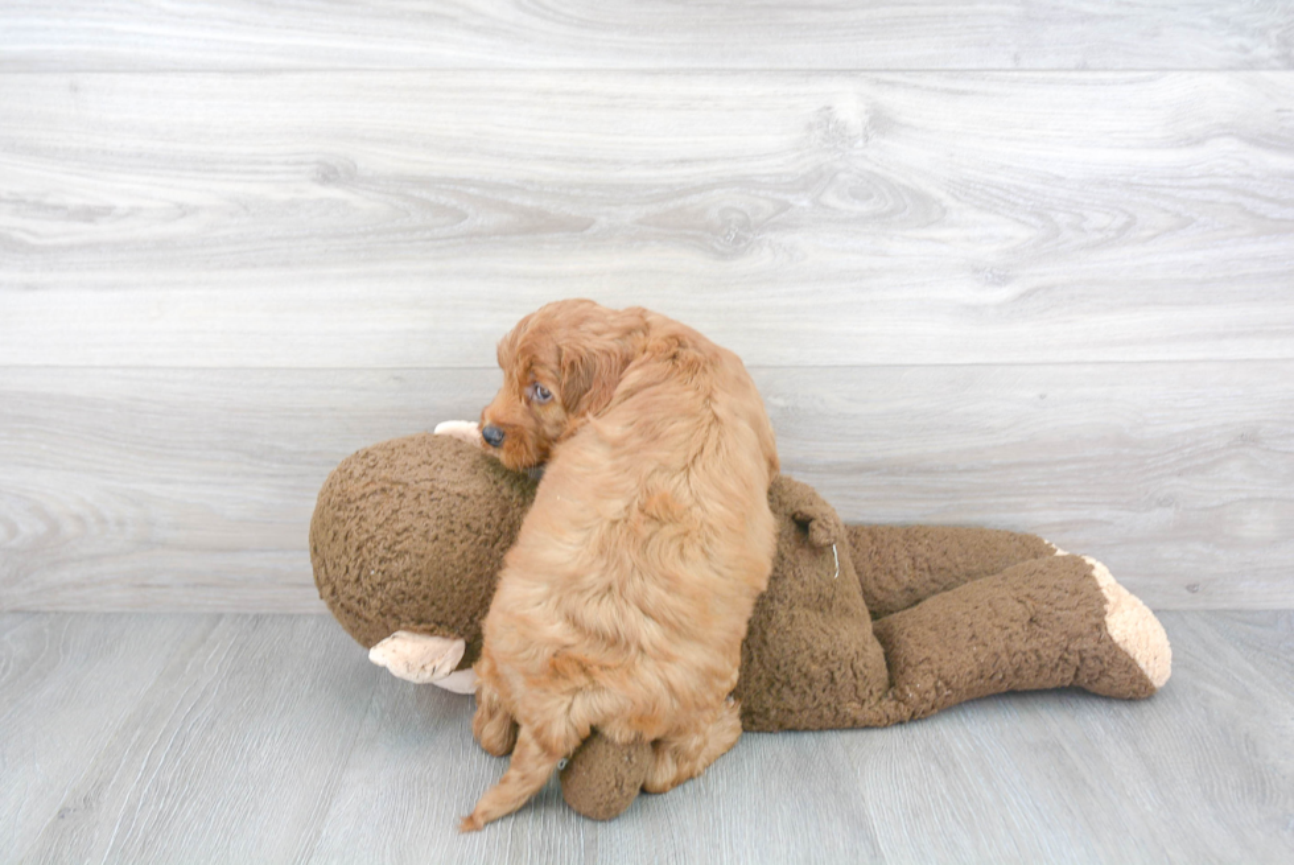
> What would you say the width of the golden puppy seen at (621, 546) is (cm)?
15.1 centimeters
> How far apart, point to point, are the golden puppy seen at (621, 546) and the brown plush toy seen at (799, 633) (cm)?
17.2 centimeters
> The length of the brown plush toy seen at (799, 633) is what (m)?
0.585 meters
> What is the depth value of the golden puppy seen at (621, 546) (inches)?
25.9 inches
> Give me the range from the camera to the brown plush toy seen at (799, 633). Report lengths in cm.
76.3 centimeters
